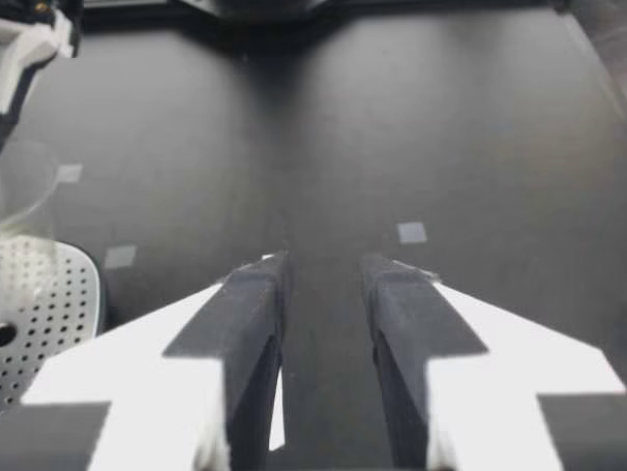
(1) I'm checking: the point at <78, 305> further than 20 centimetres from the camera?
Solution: yes
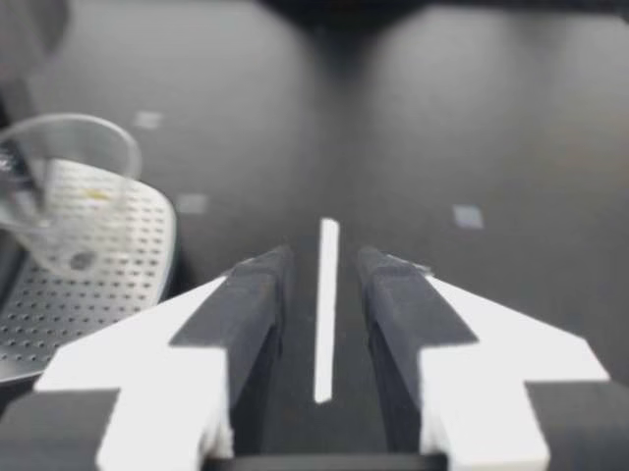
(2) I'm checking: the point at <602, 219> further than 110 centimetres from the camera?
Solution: no
